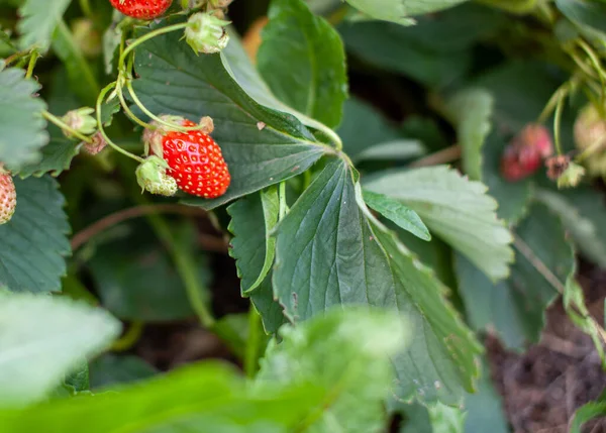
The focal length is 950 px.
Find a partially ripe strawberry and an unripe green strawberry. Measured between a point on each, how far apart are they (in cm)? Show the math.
Partially ripe strawberry: pixel (191, 157), depth ≈ 25.7 cm
Unripe green strawberry: pixel (156, 177), depth ≈ 25.1 cm
Offset across the image ≈ 1.0 cm
Depth offset = 25.7 - 25.1 = 0.6 cm
Total distance = √(offset across the image² + depth offset²) = √(1.0² + 0.6²) = 1.2 cm
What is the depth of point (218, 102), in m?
0.27
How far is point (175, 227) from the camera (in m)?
0.36
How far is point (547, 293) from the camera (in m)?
0.34
